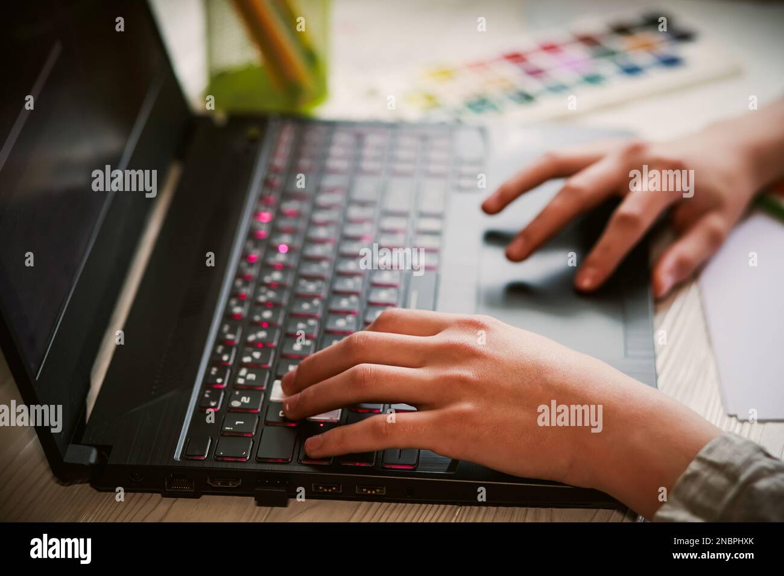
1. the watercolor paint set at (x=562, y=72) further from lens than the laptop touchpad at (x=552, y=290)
yes
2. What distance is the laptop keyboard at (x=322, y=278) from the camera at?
57.0 centimetres
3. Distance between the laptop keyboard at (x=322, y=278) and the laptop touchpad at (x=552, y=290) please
12.1 centimetres
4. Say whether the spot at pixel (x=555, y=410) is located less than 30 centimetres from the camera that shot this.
no
